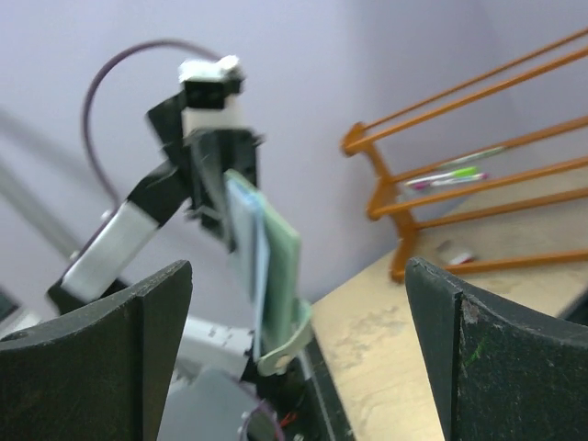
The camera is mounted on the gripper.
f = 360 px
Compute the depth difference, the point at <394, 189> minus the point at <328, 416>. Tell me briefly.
17.2 cm more distance.
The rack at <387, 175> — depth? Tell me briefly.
Its depth is about 78.7 cm.
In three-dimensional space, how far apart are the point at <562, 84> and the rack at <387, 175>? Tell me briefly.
That's roughly 39.4 cm.
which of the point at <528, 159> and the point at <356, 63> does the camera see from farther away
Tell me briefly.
The point at <356, 63> sits farther back.
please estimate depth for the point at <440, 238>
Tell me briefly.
79.2 cm or so.
